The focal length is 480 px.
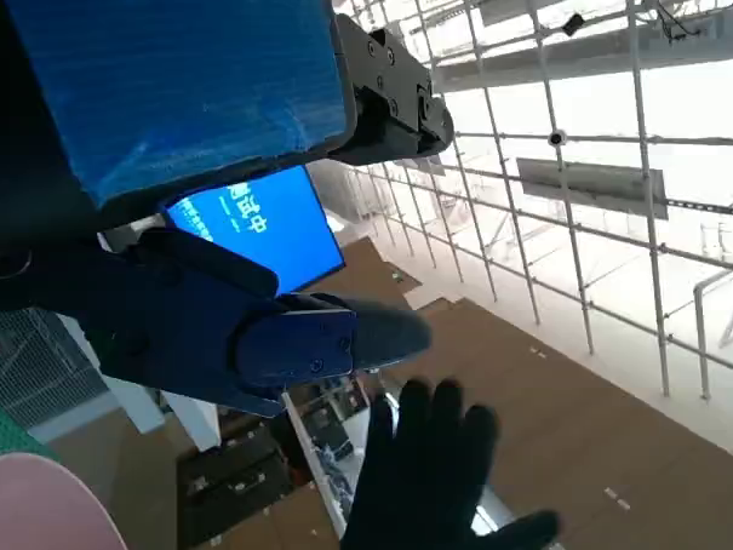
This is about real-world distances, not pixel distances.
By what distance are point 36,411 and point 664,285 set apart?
3.06 metres

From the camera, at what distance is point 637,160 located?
2.67 m

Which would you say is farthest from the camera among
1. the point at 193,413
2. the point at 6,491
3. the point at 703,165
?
the point at 703,165

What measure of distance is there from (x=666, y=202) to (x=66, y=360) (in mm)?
2857

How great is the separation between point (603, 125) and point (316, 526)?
8.836 ft

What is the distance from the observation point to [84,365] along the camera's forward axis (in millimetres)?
1098

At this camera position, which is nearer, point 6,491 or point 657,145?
point 6,491

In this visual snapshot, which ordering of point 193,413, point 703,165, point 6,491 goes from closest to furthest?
point 6,491
point 193,413
point 703,165

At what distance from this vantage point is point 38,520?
28.8 centimetres

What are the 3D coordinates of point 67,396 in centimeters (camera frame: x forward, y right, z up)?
(107.4, -69.1, -28.1)

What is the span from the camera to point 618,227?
2.96 meters

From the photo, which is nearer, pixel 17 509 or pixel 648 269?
pixel 17 509

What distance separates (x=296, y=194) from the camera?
43.93 inches

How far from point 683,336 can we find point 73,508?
10.508 feet

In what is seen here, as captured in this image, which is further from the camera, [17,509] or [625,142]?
[625,142]

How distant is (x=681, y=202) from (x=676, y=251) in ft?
0.95

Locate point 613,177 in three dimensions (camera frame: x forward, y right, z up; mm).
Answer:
(2837, 1470, 580)

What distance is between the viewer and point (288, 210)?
1114 mm

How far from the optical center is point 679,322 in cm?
277.9

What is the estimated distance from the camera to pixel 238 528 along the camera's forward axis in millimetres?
2351

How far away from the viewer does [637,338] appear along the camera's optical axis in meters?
3.02

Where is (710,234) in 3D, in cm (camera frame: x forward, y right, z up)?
(245.6, 177.1, 20.9)

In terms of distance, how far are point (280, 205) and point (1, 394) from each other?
78.2cm
